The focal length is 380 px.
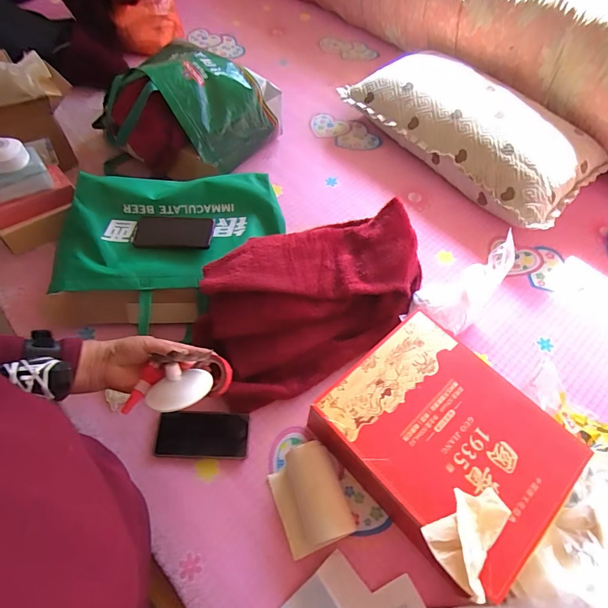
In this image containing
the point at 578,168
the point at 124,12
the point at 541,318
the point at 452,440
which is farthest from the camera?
the point at 124,12

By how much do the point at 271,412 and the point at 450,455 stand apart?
0.319 m

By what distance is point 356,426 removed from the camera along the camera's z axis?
23.79 inches

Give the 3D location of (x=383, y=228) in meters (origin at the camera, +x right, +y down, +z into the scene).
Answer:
(0.166, -0.159, 0.802)

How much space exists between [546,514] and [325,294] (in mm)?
484

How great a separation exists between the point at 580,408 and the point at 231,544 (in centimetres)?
69.0

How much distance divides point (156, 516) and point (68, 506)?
400 mm

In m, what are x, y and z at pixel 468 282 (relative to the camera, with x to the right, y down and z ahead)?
(0.323, -0.043, 0.757)

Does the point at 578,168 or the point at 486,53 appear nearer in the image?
the point at 578,168

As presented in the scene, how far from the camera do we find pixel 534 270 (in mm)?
935

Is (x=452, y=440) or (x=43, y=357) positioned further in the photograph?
(x=452, y=440)

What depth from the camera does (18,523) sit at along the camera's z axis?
236 millimetres

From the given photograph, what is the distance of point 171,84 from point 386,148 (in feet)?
1.949

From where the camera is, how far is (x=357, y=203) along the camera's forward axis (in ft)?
3.364

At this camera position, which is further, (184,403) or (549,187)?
(549,187)

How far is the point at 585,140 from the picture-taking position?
1027 mm

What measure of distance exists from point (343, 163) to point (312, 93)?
304 mm

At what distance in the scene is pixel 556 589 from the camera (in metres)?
0.507

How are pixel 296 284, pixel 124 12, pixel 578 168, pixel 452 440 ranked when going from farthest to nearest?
pixel 124 12, pixel 578 168, pixel 296 284, pixel 452 440

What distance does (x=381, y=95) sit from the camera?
107.6 centimetres

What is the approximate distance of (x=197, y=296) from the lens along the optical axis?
0.767 meters

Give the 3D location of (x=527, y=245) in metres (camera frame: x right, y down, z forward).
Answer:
(0.559, -0.146, 0.964)

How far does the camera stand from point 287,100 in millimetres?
1219
